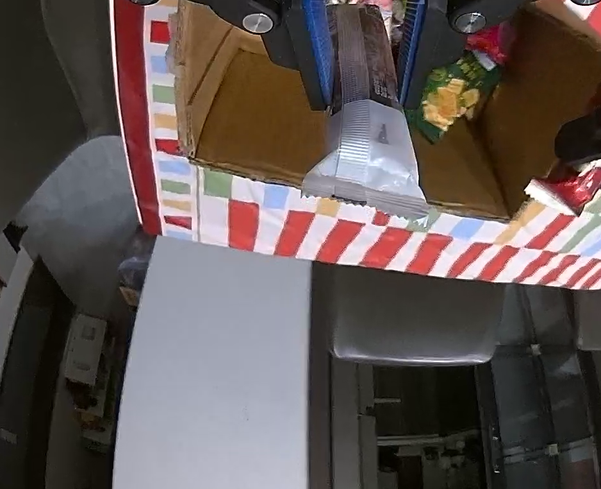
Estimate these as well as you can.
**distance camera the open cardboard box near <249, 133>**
24.7 cm.

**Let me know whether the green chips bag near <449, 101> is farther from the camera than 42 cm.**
No.

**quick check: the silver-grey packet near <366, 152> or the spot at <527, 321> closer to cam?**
The silver-grey packet near <366, 152>.

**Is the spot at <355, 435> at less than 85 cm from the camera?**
No.

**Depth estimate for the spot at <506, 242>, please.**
53.7 cm.

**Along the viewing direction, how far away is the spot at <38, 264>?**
230.8 cm.

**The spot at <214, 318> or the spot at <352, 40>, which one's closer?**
The spot at <352, 40>.

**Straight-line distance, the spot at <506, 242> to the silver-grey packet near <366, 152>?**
52.9 cm.

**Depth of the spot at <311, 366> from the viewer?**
127.0 cm.

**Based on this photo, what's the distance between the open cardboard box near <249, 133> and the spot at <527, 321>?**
187.0 cm.

